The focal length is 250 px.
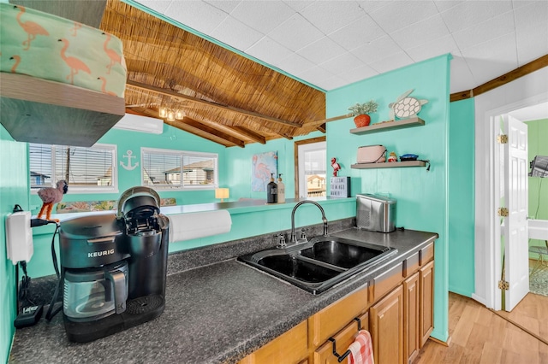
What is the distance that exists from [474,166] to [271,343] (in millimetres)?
2873

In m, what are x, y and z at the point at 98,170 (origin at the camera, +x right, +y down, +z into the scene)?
(-3.55, -0.23, 4.97)

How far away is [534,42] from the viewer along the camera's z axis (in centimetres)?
174

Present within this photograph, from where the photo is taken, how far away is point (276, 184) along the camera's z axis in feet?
5.51

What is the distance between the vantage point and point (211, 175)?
22.2ft

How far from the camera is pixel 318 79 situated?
2357mm

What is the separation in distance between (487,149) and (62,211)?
21.4 ft

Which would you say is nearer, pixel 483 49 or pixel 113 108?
pixel 113 108

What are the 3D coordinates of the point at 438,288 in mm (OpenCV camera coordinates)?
(1323, 855, 1971)

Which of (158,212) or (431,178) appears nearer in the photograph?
(158,212)

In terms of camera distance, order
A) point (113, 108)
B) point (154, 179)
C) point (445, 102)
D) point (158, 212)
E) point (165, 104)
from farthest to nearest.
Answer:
point (154, 179) > point (165, 104) > point (445, 102) > point (158, 212) > point (113, 108)

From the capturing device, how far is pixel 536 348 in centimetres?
188

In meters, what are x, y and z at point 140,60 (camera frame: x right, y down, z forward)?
(-1.16, -1.07, 2.15)

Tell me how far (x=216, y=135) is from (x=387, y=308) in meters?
5.67

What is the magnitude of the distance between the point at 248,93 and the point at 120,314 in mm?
2521

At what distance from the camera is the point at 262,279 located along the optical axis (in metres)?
1.07

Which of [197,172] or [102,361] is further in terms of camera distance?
[197,172]

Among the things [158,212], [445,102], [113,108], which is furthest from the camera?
[445,102]

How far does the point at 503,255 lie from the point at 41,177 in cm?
377

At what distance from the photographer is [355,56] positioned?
76.3 inches

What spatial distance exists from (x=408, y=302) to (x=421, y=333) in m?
0.43

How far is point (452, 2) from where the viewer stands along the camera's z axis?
136 centimetres

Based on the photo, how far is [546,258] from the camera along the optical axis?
3611 millimetres
